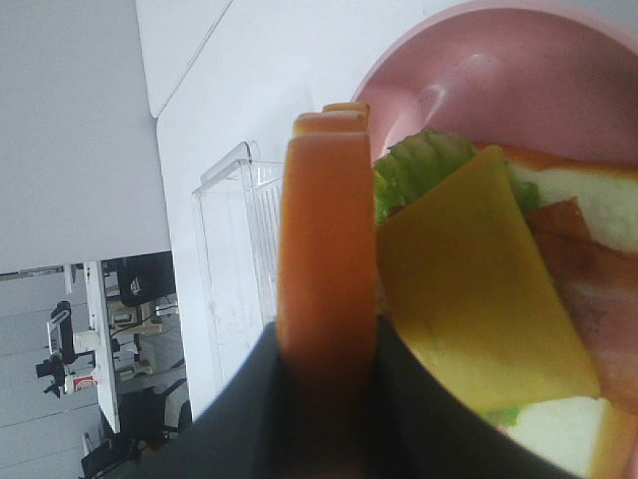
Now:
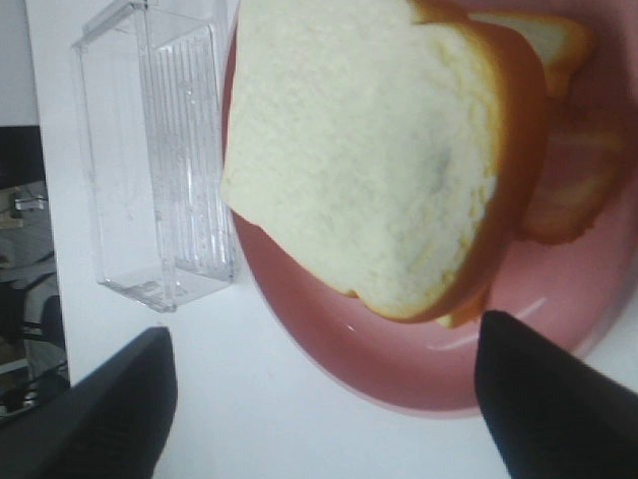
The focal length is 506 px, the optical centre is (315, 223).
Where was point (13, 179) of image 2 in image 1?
[154, 292]
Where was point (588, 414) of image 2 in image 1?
on the gripper
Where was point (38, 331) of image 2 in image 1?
[175, 435]
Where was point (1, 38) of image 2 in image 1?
[140, 181]
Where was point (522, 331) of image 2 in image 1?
on the gripper
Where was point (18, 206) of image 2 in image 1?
[158, 313]
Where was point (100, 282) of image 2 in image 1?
hidden
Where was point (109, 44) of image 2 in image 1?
[223, 188]
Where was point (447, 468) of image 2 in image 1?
out of view
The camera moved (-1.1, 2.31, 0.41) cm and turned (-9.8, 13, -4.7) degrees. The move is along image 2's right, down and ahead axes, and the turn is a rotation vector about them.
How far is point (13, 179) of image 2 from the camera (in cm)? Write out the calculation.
In image 1: (154, 292)
Lens distortion: small
With the camera's turn undone = (154, 292) rotated by (9.8, -13, 4.7) degrees = (15, 188)
Disparity in y = 188 - 179 = 9 px, too small to triangulate
Estimated depth ≈ 128.3 cm
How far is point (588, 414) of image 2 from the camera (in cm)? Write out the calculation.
In image 1: it moves with the camera, so can't triangulate
Estimated depth ≈ 7.6 cm
